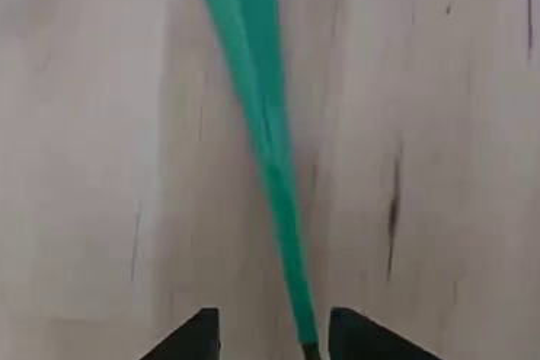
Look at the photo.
As the gripper's camera sees it, which way, up or down, to aim at the teal-handled spoon at pixel <272, 152>? -> up
Along the approach direction, how far is the teal-handled spoon at pixel <272, 152> past the fingertips? -> 22 millimetres
